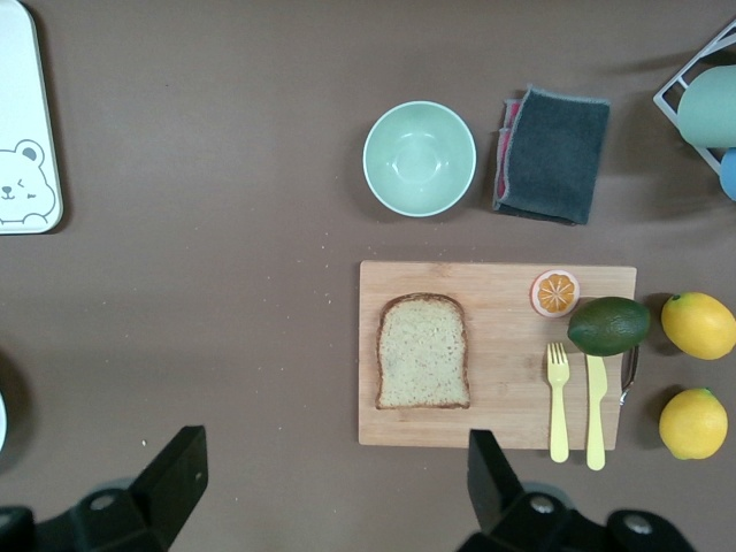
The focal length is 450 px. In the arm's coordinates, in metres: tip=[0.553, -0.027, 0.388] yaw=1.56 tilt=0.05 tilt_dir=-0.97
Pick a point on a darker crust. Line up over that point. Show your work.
Darker crust: pixel (422, 296)
Going straight down, the gripper lands at: (371, 282)
Gap right in the picture ≈ 0.060 m
Gap up in the picture ≈ -0.015 m
Picture right, in the arm's axes = (cos(yaw), sin(yaw)) = (cos(1.56), sin(1.56)) = (0.011, 1.000)
Picture up, in the arm's axes = (-sin(yaw), cos(yaw)) = (-1.000, 0.011)
Move = gap right · picture right + gap up · picture up = 0.060 · (0.011, 1.000) + (-0.015) · (-1.000, 0.011) = (0.016, 0.060) m
Target = tip + move = (0.553, -0.027) + (0.016, 0.060) = (0.569, 0.033) m
Distance to move = √(0.016² + 0.060²) = 0.062 m
Lined up before moving (within 0.02 m)? 0.062 ≥ 0.02, so no
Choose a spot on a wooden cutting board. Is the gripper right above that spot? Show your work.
Wooden cutting board: pixel (510, 336)
Going straight down, the gripper lands at: (371, 282)
Gap right in the picture ≈ 0.168 m
Gap up in the picture ≈ -0.067 m
Picture right, in the arm's axes = (cos(yaw), sin(yaw)) = (cos(1.56), sin(1.56)) = (0.011, 1.000)
Picture up, in the arm's axes = (-sin(yaw), cos(yaw)) = (-1.000, 0.011)
Move = gap right · picture right + gap up · picture up = 0.168 · (0.011, 1.000) + (-0.067) · (-1.000, 0.011) = (0.069, 0.167) m
Target = tip + move = (0.553, -0.027) + (0.069, 0.167) = (0.622, 0.140) m
Distance to move = √(0.069² + 0.167²) = 0.181 m
Lined up (within 0.02 m)? 0.181 ≥ 0.02, so no
